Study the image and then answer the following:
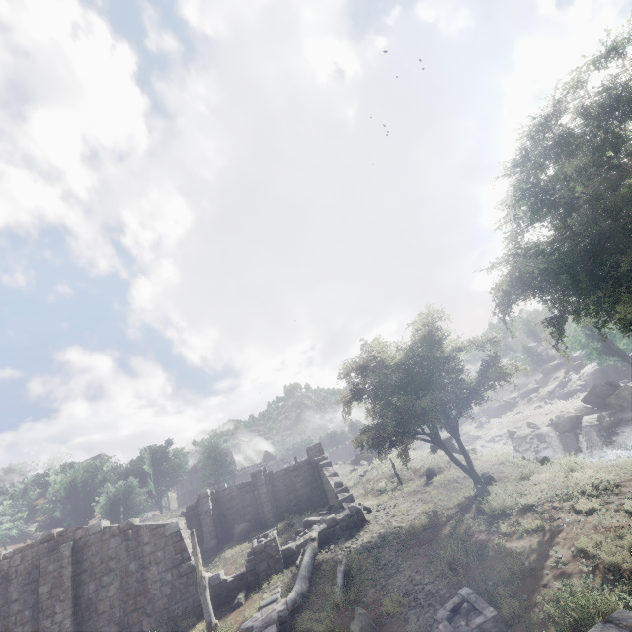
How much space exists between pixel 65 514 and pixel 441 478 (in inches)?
2088

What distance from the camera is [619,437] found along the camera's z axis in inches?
1334

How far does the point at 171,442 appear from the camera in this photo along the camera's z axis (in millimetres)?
56969

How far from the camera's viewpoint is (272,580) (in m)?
14.5

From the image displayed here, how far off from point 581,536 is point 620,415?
125 feet

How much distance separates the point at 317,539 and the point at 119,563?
31.8 feet

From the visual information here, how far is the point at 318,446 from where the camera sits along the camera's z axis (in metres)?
27.1

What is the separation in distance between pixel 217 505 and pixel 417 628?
20479 millimetres

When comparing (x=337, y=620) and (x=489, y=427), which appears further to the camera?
(x=489, y=427)

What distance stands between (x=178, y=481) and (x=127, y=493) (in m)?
14.1

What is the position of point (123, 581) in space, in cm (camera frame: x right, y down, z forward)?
(-917, 1266, 1509)

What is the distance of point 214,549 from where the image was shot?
72.8ft

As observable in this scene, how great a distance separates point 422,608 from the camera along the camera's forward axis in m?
9.16

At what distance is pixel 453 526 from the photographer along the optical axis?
42.7 ft

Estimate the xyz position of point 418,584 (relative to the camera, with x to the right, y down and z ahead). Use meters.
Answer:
(3.31, 8.68, 10.23)

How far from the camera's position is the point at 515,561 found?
29.8 feet

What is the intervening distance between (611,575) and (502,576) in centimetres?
279

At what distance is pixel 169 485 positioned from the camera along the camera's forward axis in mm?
53406

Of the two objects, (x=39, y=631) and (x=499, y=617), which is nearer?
(x=499, y=617)

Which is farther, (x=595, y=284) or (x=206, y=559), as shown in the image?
(x=206, y=559)

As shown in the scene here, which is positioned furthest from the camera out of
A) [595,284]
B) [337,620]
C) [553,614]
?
[337,620]

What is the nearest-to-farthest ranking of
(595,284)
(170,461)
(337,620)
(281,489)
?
(595,284), (337,620), (281,489), (170,461)

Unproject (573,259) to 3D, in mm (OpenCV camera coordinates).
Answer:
(7180, -1585, 8820)
